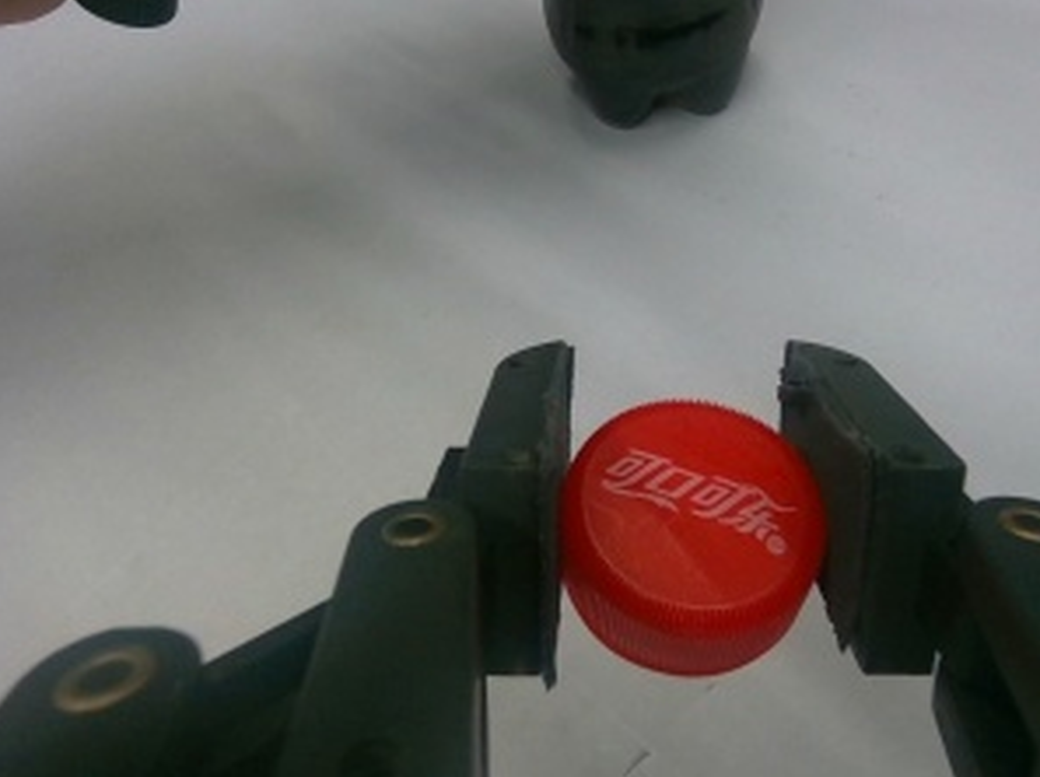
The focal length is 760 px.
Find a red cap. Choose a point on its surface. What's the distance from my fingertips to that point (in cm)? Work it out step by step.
Where the fingertips would meet: pixel (668, 404), depth ≈ 11.2 cm
Red cap: pixel (691, 533), depth ≈ 7.9 cm
Ahead = object depth - fingertip depth = 7.9 - 11.2 = -3.3 cm
Right of the fingertips ≈ 0.0 cm
Down from the fingertips ≈ 1.2 cm
Straight-line distance = √(ahead² + right² + down²) = √((-3.3)² + 0.0² + 1.2²) = 3.5 cm
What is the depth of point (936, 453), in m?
0.074
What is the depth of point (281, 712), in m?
0.063
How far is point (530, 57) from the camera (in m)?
0.254
